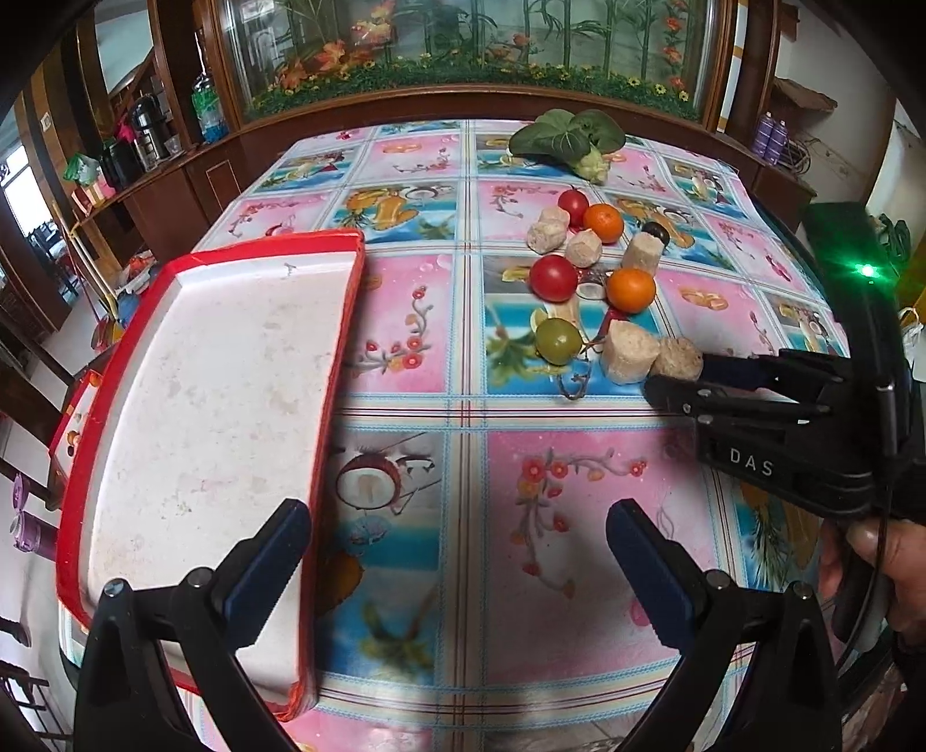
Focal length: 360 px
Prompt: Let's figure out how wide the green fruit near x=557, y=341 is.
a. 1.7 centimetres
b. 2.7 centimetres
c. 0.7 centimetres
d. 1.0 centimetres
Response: b. 2.7 centimetres

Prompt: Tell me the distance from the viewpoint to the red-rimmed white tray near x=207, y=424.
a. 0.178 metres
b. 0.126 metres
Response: a. 0.178 metres

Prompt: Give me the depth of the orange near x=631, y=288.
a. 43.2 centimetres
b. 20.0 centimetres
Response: b. 20.0 centimetres

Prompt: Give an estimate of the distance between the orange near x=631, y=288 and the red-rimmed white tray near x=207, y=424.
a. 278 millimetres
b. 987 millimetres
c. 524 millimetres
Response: a. 278 millimetres

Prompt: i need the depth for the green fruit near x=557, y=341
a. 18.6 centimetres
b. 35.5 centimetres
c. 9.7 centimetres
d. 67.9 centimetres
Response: a. 18.6 centimetres

